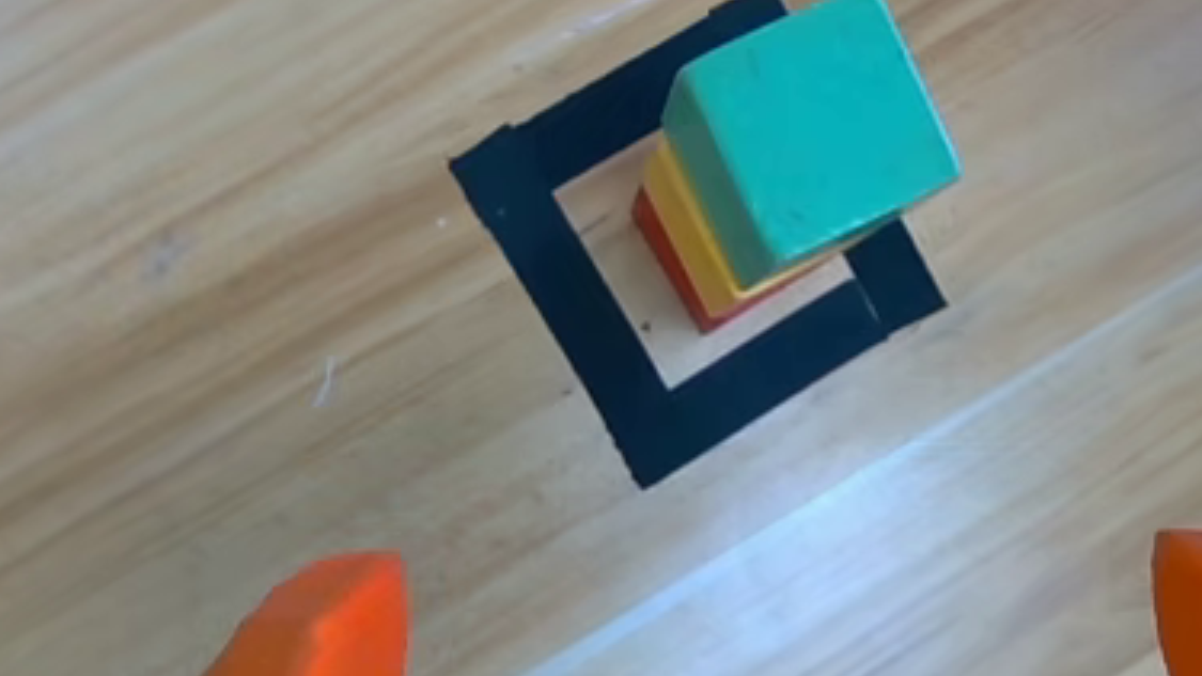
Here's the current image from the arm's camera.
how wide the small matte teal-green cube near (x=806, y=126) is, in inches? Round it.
2 in
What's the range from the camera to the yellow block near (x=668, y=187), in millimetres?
275 mm
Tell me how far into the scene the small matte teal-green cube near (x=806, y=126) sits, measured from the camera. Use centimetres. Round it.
23 cm
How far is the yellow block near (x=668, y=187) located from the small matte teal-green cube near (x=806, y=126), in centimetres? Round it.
5 cm
